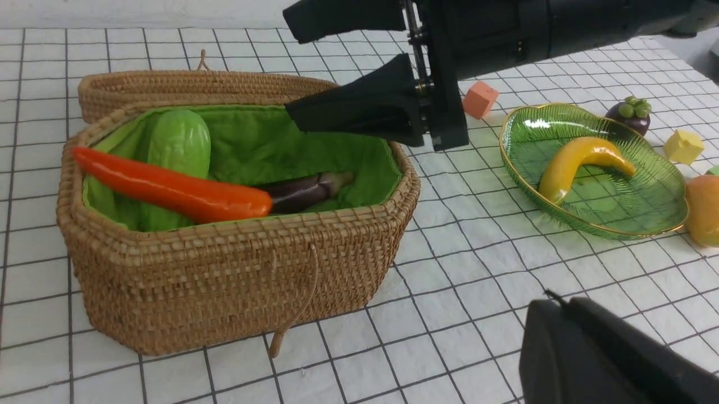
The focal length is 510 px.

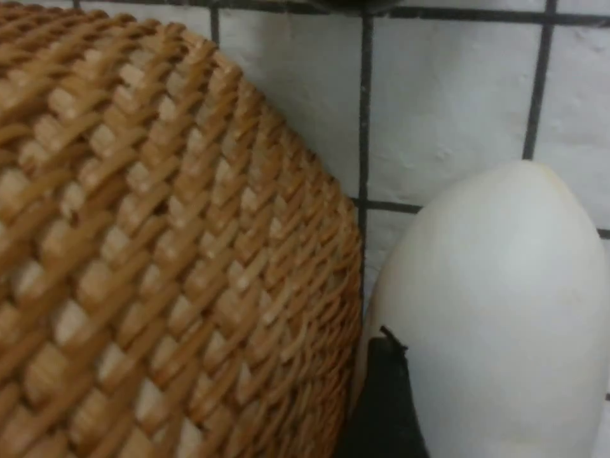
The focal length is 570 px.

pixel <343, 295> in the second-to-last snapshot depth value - 43.9 cm
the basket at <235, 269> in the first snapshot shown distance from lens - 35.5 cm
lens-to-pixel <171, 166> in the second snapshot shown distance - 9.7 cm
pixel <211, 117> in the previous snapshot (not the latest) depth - 44.3 cm
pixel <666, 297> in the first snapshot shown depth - 56.7 cm
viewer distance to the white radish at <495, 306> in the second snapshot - 12.0 cm
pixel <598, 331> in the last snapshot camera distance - 12.2 cm
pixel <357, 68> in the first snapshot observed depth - 79.3 cm
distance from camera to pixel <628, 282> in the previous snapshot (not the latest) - 57.3 cm
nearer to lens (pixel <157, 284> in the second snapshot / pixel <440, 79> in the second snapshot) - pixel <157, 284> in the second snapshot
